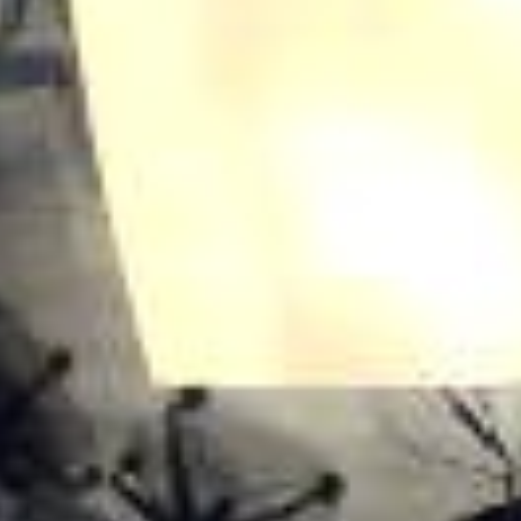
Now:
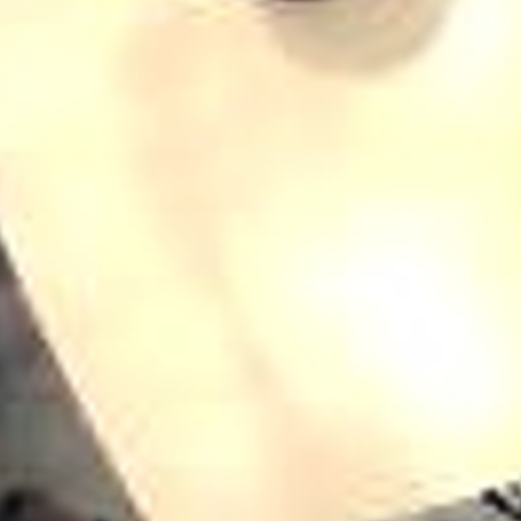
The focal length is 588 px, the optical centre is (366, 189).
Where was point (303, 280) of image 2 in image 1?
[368, 124]
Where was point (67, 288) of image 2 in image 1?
[120, 79]
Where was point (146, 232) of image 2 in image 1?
[220, 40]
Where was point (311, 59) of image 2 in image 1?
out of view
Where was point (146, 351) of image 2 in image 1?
[184, 160]
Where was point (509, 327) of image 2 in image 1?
out of view
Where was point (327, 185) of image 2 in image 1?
[421, 36]
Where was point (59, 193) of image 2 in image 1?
out of view
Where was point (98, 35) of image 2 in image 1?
out of view
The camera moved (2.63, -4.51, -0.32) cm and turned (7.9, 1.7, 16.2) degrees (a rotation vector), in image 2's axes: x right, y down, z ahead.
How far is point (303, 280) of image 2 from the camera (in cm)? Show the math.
Match in image 1: (368, 124)
Lens distortion: small
Without the rotation = (368, 124) rotated by (-7.9, -1.7, -16.2) degrees = (344, 209)
Disparity in y = 209 - 280 = -71 px
Pixels from centre = 209 - 189 = 20 px
Depth = (focal length * move down - pixels from centre * move ahead) / disparity = (588 * (-4.51) - 20 * (-0.32)) / (-71) = (-2651.88 - (-6.4)) / (-71) = -2645.48 / (-71) = 37.3 cm
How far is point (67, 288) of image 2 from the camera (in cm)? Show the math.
Match in image 1: (120, 79)
Lens distortion: too large to triangulate
Estimated depth: about 42.3 cm
